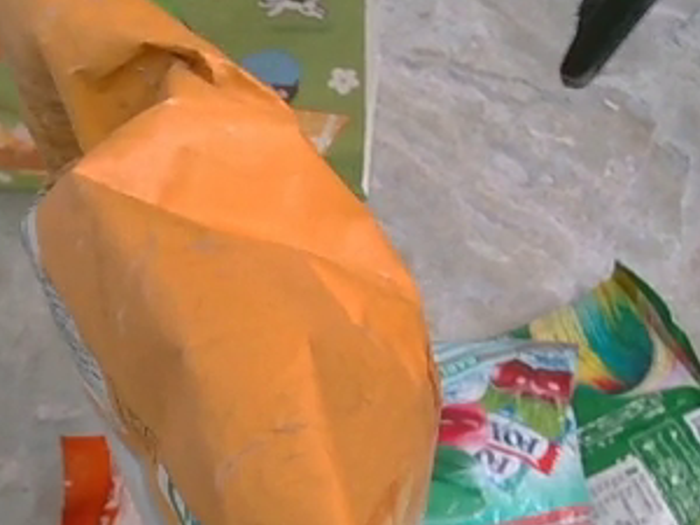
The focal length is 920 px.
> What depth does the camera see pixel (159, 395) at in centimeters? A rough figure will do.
about 8 cm
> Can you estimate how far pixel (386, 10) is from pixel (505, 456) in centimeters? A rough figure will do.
about 32 cm
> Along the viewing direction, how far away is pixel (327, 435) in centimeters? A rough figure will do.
about 7 cm
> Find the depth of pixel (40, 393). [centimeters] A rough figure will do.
about 41 cm
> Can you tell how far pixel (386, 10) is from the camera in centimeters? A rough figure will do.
about 56 cm
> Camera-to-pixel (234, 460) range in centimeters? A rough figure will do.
about 7 cm
